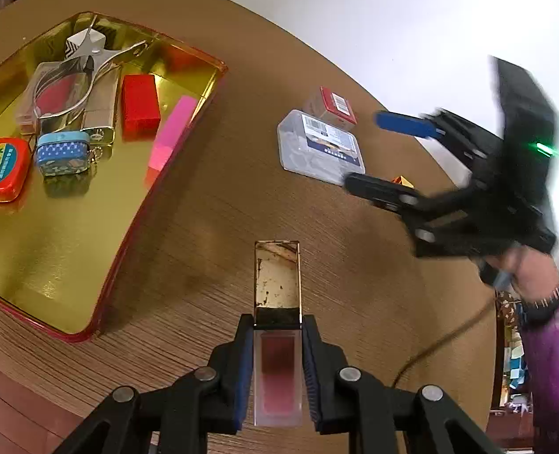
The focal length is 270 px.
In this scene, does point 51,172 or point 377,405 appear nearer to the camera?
point 377,405

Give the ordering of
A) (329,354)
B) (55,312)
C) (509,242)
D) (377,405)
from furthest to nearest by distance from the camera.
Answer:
(55,312)
(509,242)
(329,354)
(377,405)

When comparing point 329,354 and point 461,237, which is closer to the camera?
point 329,354

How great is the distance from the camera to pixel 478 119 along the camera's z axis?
0.42m

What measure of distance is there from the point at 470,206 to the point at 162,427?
0.17 m

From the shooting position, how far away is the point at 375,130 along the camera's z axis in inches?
16.73

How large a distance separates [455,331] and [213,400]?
44.7 cm

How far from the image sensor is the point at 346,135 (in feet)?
0.97

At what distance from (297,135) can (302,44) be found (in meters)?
0.31

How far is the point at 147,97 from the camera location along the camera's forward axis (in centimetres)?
20.1

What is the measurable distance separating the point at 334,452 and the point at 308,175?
285 mm

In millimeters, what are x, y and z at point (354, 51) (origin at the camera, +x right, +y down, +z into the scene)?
(140, -334, 423)

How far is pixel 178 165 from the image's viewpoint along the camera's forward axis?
21.6 centimetres

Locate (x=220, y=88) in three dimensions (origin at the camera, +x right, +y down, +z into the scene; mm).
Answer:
(-66, -156, 274)

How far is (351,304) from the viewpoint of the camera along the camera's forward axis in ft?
0.85

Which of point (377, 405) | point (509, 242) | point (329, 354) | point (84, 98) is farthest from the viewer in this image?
point (84, 98)

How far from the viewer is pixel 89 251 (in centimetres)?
15.5

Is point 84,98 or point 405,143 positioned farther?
point 405,143

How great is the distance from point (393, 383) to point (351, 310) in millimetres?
110

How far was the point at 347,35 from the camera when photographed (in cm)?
39.9

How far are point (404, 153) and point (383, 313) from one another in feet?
1.03

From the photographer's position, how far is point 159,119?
20.3 cm

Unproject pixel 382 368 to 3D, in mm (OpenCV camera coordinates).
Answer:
(113, 152, 251)
